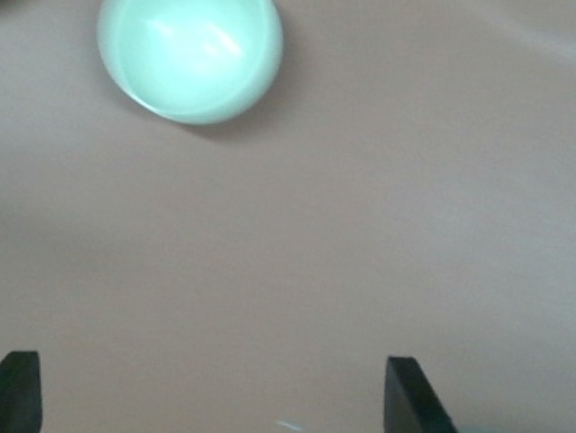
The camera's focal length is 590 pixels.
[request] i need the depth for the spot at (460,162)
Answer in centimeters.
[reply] 51.4
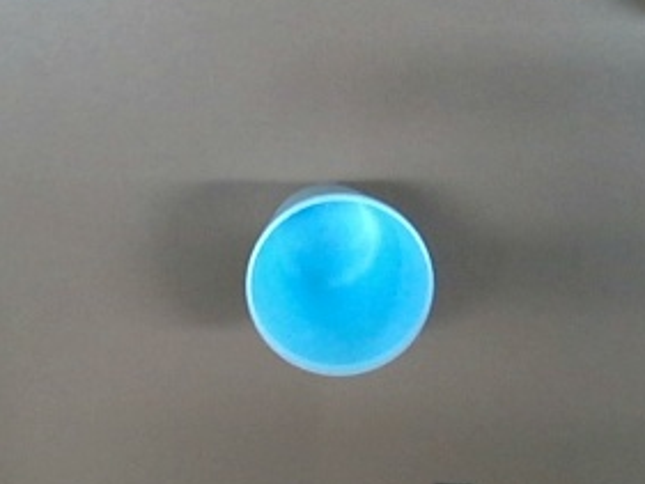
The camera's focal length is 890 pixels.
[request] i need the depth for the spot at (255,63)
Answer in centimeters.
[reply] 42.9
